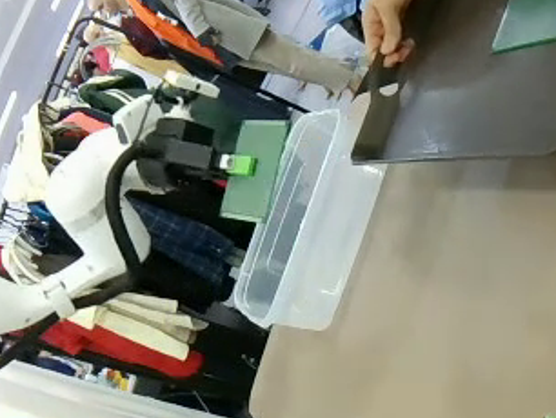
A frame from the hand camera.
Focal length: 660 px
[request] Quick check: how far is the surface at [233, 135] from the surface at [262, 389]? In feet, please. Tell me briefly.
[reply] About 3.6ft apart.
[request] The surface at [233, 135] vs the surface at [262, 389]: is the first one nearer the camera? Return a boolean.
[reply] False
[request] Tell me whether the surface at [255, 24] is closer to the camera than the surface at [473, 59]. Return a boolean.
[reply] False
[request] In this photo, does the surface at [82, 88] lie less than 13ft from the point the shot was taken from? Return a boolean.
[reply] True
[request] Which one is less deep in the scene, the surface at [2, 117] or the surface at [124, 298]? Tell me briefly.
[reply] Going with the surface at [124, 298].
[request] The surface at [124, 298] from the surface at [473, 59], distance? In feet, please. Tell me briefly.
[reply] About 5.5ft, straight-line.
